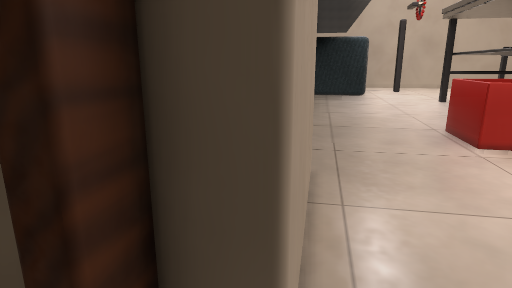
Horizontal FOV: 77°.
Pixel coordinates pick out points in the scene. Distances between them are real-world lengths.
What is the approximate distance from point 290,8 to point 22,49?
7.10 inches

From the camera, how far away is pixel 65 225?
8.21 inches

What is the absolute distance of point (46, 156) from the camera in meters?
0.197

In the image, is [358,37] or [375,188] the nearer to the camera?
[375,188]

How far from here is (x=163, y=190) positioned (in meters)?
0.302

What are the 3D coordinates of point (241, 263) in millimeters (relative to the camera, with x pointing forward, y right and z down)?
(304, -14, 112)

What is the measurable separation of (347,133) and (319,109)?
99.4 centimetres

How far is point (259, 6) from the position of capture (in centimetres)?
24.7

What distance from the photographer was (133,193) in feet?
0.907

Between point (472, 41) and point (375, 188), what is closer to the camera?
point (375, 188)

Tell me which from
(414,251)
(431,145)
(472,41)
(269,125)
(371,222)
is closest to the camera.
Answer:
(269,125)

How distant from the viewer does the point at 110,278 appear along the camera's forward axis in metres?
0.250

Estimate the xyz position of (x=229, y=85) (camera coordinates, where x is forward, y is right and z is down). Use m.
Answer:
(0.266, -0.022, -0.048)

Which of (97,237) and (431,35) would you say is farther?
(431,35)

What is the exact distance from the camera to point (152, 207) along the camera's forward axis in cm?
30.9

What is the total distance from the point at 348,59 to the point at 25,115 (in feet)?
12.726

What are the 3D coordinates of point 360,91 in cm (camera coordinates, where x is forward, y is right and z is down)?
(381.0, 122.7, -61.6)

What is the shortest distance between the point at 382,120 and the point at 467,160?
958mm

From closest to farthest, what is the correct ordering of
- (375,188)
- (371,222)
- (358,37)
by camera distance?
(371,222) < (375,188) < (358,37)

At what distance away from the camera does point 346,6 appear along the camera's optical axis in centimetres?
232.9

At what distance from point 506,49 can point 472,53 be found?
1.744ft

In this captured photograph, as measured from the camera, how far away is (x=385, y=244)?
702 millimetres

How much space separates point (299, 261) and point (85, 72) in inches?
17.92
